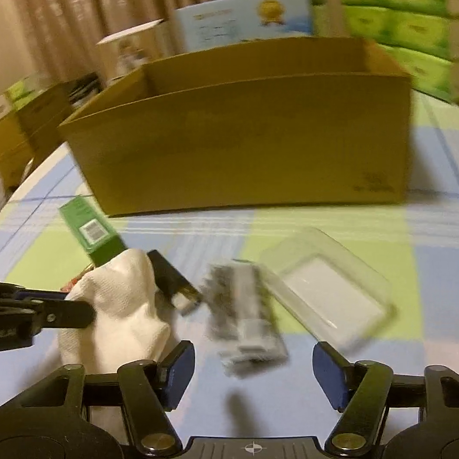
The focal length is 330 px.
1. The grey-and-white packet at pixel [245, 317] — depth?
20.8 cm.
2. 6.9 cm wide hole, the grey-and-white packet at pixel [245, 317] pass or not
Yes.
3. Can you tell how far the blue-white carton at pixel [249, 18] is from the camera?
46.2 cm.
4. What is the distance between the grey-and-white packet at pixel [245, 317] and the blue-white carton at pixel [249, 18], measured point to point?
55.2 cm.
